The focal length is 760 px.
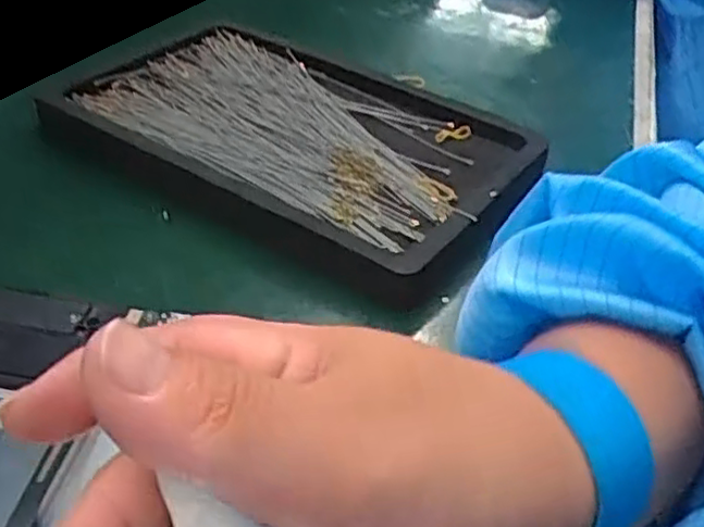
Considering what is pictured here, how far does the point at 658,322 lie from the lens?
0.187 meters

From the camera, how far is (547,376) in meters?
0.177

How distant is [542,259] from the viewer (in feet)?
0.666

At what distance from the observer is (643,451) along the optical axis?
0.565ft

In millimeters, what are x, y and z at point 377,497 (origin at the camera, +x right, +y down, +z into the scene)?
(5, 43, 140)

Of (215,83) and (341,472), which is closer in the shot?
(341,472)

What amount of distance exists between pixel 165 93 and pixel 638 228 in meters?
0.327

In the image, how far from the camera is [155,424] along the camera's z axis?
0.131 metres

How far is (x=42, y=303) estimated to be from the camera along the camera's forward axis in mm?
275

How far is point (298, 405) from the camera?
140 millimetres

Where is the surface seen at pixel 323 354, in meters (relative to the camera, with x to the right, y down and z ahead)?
(-0.006, 0.018, 0.154)

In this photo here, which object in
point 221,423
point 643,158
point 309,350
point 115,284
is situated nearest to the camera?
point 221,423

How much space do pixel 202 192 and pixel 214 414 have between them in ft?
0.795

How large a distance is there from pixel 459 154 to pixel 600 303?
23.3cm

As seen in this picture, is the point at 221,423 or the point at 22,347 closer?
the point at 221,423

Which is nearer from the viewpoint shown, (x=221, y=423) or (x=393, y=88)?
(x=221, y=423)

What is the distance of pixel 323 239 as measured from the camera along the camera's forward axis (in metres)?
0.335

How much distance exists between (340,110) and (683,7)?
1.392 ft

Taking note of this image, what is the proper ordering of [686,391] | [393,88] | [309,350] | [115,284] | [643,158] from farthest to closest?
1. [393,88]
2. [115,284]
3. [643,158]
4. [686,391]
5. [309,350]

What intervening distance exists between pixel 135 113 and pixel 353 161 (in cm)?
13.1

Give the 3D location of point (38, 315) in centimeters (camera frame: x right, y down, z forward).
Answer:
(-11.2, 1.9, 27.2)

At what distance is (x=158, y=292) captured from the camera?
33.7 cm
